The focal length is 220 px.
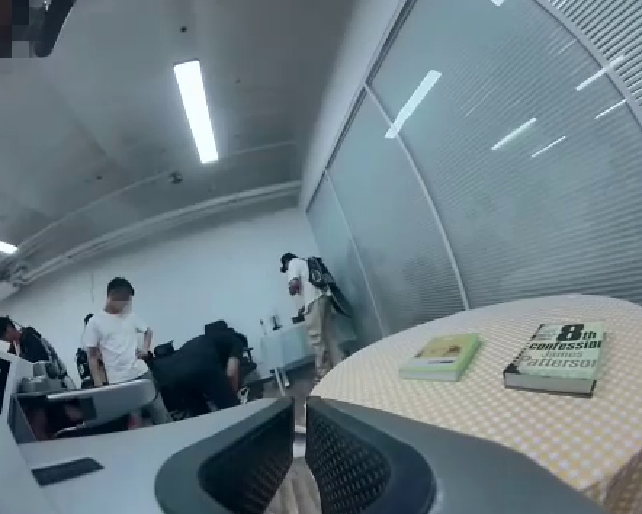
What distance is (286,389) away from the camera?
2.456 meters

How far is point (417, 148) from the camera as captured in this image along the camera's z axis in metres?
1.271

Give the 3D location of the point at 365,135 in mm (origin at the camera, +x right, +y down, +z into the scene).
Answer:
(364, -979, 1688)

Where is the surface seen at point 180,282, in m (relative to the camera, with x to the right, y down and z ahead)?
(-2.143, 0.344, 2.946)

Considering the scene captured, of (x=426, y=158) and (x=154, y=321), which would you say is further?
(x=154, y=321)

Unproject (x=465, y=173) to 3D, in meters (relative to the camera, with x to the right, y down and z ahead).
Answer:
(0.746, -0.446, 1.028)

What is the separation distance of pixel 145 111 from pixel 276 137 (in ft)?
6.100

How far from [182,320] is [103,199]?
6.675ft

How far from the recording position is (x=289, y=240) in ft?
11.459

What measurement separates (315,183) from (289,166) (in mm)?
1017

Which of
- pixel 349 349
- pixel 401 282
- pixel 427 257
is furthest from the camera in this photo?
pixel 349 349

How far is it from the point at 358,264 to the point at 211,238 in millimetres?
2337

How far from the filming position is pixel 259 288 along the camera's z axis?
3.203 meters

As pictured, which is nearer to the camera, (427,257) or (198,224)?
(427,257)

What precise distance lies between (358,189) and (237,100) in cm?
195.1

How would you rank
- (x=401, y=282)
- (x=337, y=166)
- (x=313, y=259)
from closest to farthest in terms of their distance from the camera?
(x=401, y=282), (x=337, y=166), (x=313, y=259)

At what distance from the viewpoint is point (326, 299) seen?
2.515 meters

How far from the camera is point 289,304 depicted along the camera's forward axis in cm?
322.9

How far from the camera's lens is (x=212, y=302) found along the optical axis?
2986mm

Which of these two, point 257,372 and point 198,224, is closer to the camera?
point 257,372

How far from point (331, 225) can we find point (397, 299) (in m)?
1.297

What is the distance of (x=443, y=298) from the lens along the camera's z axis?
1.339m

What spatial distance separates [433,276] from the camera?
139.8 cm
